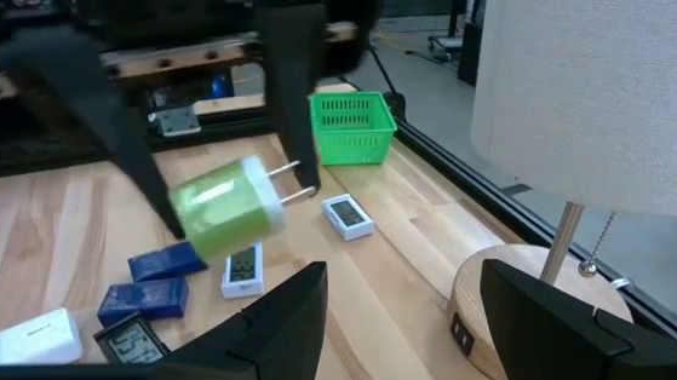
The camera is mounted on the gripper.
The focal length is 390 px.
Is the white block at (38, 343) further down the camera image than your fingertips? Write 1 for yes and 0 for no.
1
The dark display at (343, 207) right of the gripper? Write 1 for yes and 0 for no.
0
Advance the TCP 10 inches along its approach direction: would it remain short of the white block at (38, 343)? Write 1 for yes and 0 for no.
0
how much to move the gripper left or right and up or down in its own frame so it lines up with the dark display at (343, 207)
left 4.8 centimeters; down 9.2 centimeters
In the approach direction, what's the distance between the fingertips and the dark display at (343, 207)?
32.4 centimeters
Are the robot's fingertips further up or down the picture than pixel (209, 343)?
up
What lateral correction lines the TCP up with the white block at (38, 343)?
left 24.9 centimeters
